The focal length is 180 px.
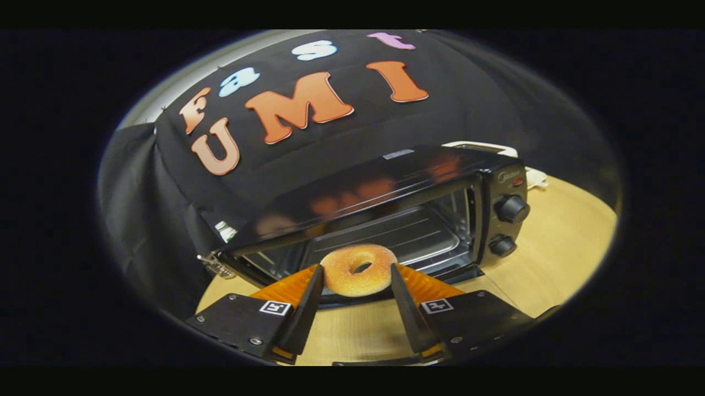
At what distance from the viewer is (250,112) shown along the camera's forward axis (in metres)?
0.61

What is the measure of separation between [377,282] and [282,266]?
0.623 feet

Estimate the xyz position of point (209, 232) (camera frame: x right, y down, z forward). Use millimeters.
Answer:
(-1004, 211, 906)

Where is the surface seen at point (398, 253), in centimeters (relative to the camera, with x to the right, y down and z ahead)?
(5.2, 6.9, 21.4)

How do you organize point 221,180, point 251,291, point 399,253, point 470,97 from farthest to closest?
point 221,180 → point 470,97 → point 251,291 → point 399,253

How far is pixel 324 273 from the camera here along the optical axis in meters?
0.15

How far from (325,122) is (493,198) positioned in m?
0.72

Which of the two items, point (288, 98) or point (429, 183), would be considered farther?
point (288, 98)

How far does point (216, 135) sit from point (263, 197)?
1.602ft

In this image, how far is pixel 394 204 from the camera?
11.7 centimetres

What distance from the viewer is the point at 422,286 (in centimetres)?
9.9

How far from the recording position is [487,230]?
0.13 m

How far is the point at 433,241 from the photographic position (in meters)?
0.20

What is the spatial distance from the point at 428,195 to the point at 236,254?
19.8cm

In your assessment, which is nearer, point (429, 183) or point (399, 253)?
point (429, 183)

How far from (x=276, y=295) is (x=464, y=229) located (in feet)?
0.59

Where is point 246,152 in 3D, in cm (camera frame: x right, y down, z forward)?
(-53.2, -29.5, 71.4)

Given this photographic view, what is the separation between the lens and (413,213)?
0.904 ft

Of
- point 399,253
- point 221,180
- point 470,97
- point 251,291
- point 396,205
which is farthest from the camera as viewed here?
point 221,180

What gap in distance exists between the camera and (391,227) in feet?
0.88

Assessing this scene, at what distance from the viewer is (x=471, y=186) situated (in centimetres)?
11.5

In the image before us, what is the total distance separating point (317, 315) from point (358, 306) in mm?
72

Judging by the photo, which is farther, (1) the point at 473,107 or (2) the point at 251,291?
(1) the point at 473,107
